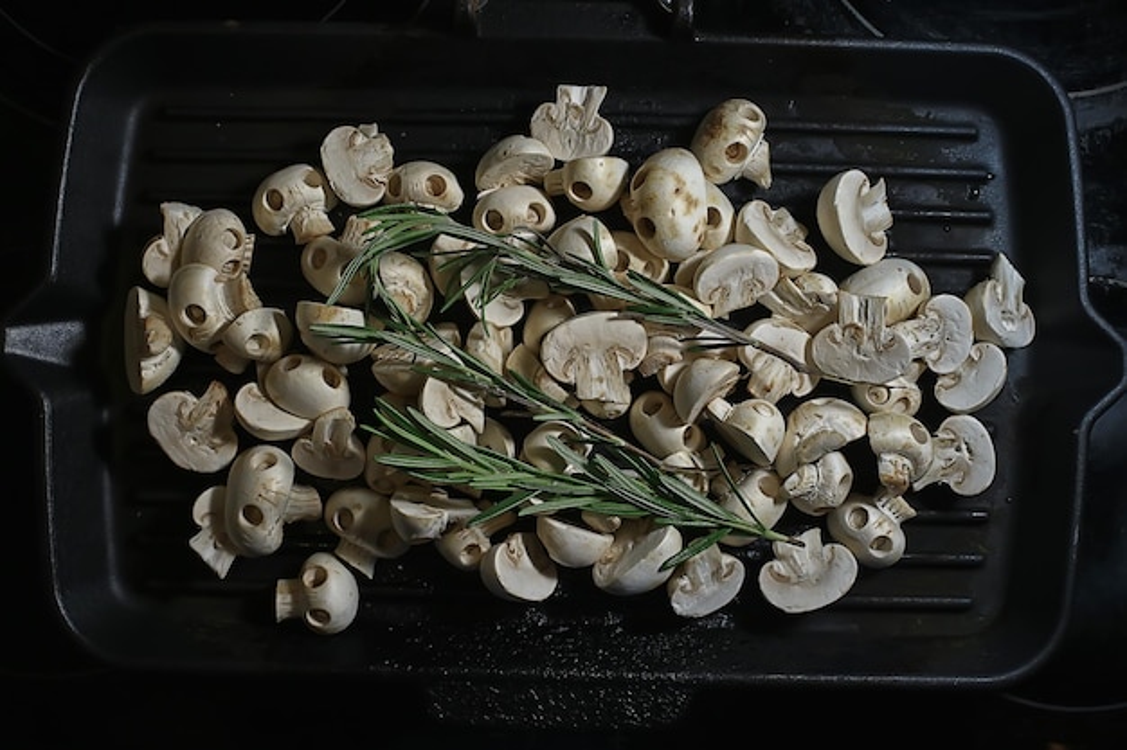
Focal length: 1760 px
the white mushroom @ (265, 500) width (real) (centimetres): 4.0
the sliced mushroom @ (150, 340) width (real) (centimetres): 2.1
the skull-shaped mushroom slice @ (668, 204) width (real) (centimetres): 3.1
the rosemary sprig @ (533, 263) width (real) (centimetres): 3.5
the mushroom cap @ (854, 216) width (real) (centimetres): 3.6
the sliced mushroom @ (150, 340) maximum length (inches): 1.5
